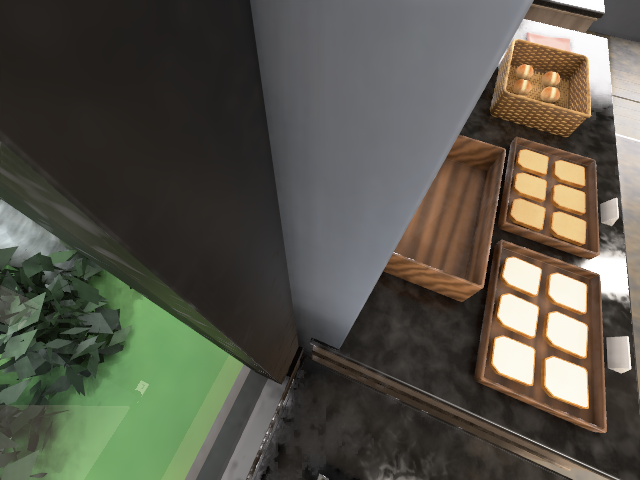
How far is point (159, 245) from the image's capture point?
145 millimetres

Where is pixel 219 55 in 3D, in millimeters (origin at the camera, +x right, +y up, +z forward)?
(-45, 83, 136)

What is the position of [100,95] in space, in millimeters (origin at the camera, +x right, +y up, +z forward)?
(-67, 44, 93)

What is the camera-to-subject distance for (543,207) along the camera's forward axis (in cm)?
94.6

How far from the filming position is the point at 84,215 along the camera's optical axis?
0.105m

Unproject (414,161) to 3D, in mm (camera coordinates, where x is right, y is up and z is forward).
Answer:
(57, 47, 182)

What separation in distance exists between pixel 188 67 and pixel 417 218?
0.875 m

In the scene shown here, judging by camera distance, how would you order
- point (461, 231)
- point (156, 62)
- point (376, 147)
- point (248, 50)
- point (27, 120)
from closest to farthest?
point (27, 120)
point (156, 62)
point (248, 50)
point (376, 147)
point (461, 231)

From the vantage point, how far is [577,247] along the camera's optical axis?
86.3 cm

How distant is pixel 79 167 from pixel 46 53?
1.23 inches

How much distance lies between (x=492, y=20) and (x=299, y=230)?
0.229 meters

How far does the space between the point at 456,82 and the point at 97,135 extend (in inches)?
5.64

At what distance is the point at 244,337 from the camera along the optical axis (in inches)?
13.36

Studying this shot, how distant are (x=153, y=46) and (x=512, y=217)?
3.429ft

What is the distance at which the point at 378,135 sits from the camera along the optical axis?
177 mm

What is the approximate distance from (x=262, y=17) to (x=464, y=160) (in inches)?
40.58

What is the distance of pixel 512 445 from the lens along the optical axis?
32.18 inches

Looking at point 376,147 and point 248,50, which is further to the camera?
point 376,147

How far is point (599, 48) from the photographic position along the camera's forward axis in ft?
4.743

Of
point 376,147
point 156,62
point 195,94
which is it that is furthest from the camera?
point 376,147

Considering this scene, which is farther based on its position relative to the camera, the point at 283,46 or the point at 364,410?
the point at 364,410

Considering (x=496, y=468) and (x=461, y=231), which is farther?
(x=461, y=231)

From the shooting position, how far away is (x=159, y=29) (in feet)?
0.339
